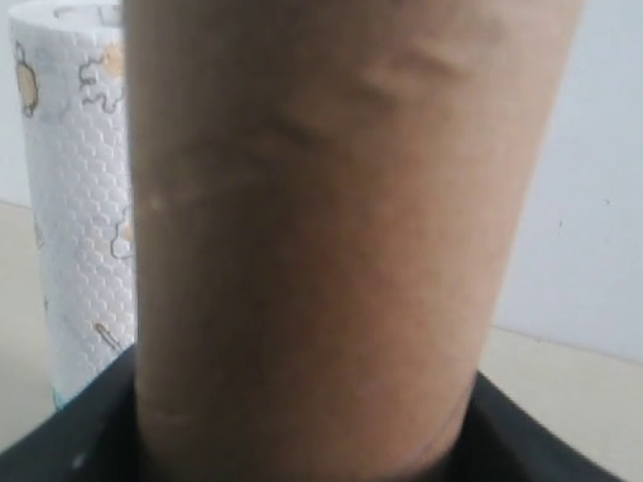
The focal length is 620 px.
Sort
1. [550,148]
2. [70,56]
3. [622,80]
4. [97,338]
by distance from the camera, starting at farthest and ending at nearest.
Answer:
[550,148], [622,80], [97,338], [70,56]

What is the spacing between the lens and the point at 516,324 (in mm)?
512

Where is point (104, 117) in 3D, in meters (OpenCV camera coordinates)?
(-0.076, -0.043, 0.214)

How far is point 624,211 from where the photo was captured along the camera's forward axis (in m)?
0.446

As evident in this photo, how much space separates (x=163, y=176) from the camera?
2.52 inches

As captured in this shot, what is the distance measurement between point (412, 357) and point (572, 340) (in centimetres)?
47.4

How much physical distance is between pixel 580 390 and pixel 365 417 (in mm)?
434

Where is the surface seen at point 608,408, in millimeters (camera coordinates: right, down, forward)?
(197, 115, 447)

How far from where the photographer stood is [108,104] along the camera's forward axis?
21.2 cm

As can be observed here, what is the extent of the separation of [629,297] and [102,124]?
407 mm

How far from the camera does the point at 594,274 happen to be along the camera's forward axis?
1.554 feet

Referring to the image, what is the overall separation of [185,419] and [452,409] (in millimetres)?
36

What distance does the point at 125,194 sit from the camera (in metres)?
0.230

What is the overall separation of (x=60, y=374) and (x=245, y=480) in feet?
0.749

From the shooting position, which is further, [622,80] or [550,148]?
[550,148]

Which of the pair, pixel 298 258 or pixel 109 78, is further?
pixel 109 78

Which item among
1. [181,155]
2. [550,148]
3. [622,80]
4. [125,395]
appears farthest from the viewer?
[550,148]

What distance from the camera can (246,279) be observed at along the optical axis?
6.5 centimetres

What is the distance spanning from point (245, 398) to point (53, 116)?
0.180 m

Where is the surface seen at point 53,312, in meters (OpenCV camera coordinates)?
(-0.114, 0.030, 0.262)

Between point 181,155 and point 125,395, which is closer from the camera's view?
point 181,155

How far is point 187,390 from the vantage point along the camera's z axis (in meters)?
0.076

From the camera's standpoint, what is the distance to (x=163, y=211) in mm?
66
